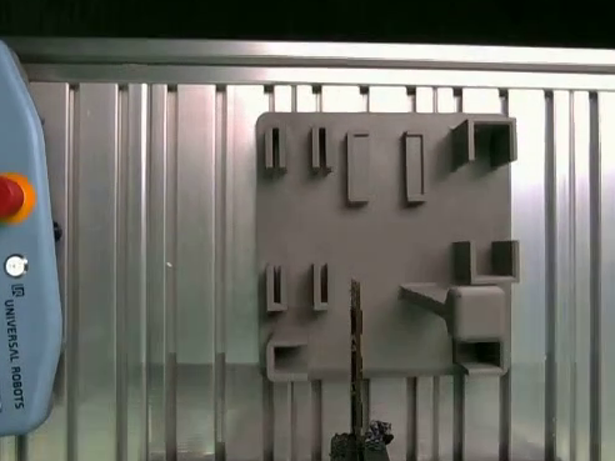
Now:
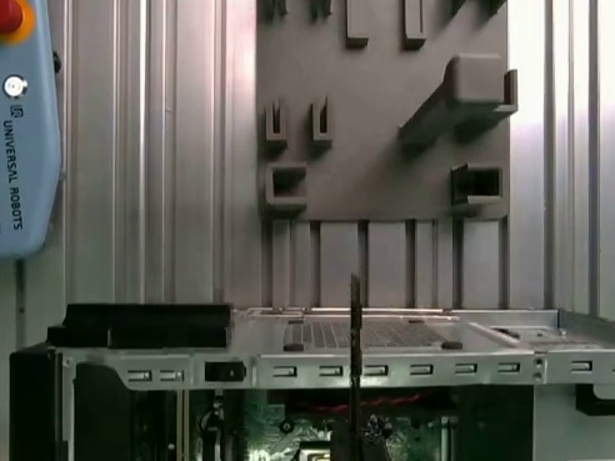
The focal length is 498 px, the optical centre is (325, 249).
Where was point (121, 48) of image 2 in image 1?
[122, 206]
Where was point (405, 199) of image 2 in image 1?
[406, 356]
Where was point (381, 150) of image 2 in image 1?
[382, 308]
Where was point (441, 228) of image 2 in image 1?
[443, 381]
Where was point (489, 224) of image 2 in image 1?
[490, 377]
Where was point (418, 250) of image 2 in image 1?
[418, 405]
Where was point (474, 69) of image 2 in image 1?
[476, 304]
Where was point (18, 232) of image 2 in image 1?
[19, 412]
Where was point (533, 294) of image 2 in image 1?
[533, 445]
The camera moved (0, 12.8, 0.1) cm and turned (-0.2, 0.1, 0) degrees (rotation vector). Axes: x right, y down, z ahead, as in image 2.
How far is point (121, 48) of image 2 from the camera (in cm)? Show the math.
Same point in image 1: (122, 206)
Lens distortion: small
With the camera's turn undone = (122, 206) rotated by (0.2, -0.1, 0) degrees = (121, 204)
Parallax in y = 204 - 48 = 156 px
Pixels from centre = 204 - 249 = -45 px
Depth = (focal length * move down - pixels from centre * move ahead) / parallax = (498 * 12.8 - (-45) * 0.1) / 156 = (6374.4 - (-4.5)) / 156 = 6378.9 / 156 = 40.9 cm
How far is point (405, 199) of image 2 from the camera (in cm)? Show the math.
Same point in image 1: (406, 356)
Lens distortion: small
With the camera's turn undone = (406, 356) rotated by (0.2, -0.1, 0) degrees = (405, 354)
Parallax in y = 354 - 199 = 155 px
Pixels from centre = 354 - 249 = 105 px
Depth = (focal length * move down - pixels from centre * move ahead) / parallax = (498 * 12.8 - 105 * 0.1) / 155 = (6374.4 - 10.5) / 155 = 6363.9 / 155 = 41.1 cm
